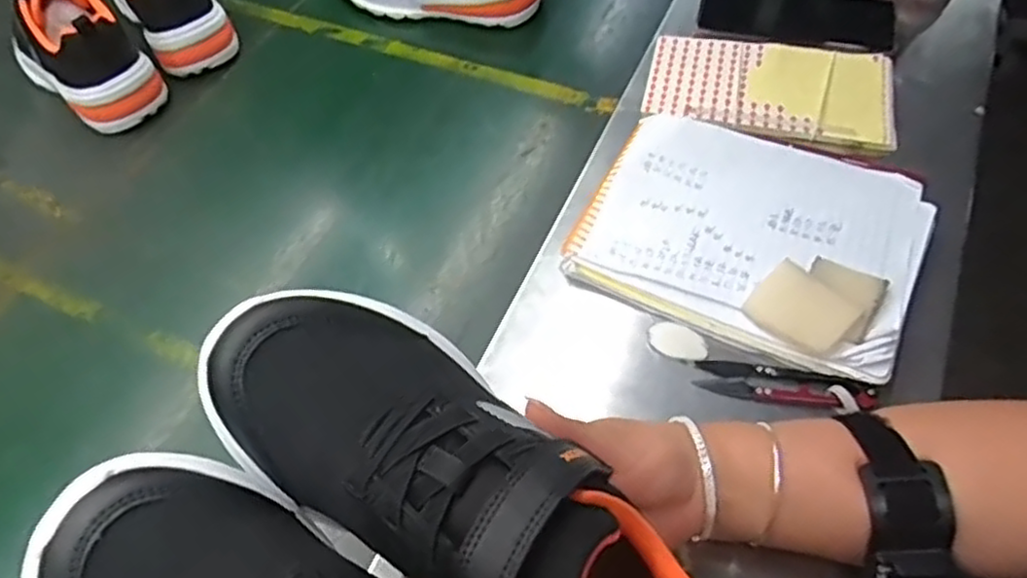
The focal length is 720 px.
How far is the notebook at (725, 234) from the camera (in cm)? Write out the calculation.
Edges: (591, 199), (912, 288)
Actual size: about 22.8 cm
Size in the image = sqrt((912 - 591)^2 + (288 - 199)^2) = 333 px
Depth = focal length * actual size / size in the image = 720 * 22.8 / 333 = 49.3 cm
